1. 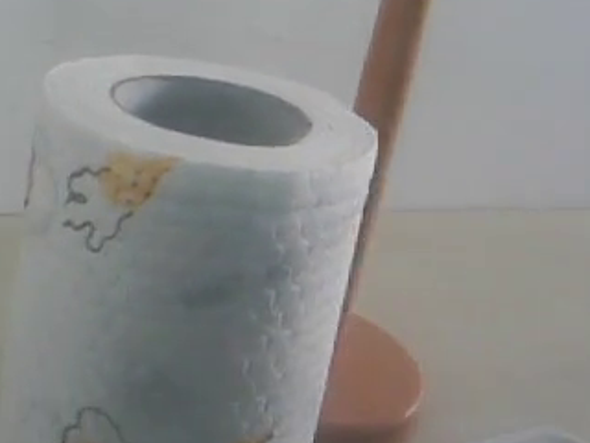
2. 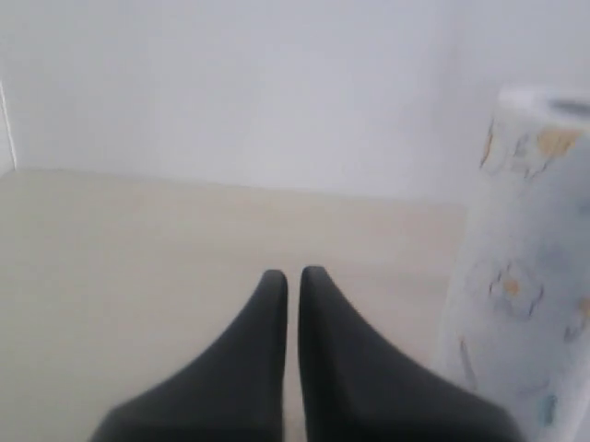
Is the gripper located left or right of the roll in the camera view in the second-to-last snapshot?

right

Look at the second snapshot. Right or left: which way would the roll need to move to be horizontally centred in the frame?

left

